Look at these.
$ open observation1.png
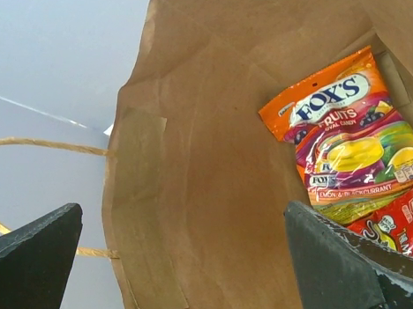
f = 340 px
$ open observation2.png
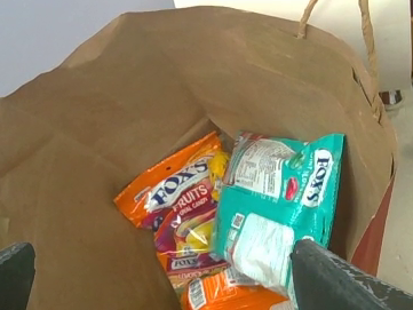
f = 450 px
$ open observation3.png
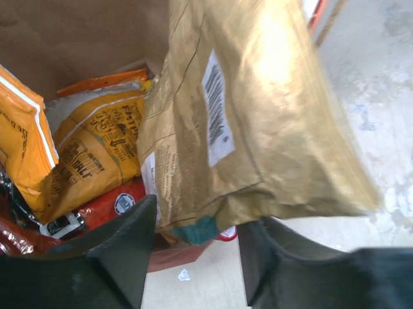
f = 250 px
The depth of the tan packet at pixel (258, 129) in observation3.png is 8.6 cm.
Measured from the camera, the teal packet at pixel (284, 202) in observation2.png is 34.3 cm away.
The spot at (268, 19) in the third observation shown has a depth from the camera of 8.7 cm.
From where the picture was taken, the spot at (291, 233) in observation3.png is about 8.7 cm away.
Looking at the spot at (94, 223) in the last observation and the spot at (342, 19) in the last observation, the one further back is the spot at (342, 19) in the last observation.
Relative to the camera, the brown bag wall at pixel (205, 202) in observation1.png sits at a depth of 29.4 cm.
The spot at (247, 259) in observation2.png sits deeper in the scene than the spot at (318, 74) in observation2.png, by 6.7 cm.
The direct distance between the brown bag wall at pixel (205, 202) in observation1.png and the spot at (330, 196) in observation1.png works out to 14.0 cm.
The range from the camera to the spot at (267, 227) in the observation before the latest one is 34.9 cm.
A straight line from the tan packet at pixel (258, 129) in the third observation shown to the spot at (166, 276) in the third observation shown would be 35.1 cm long.
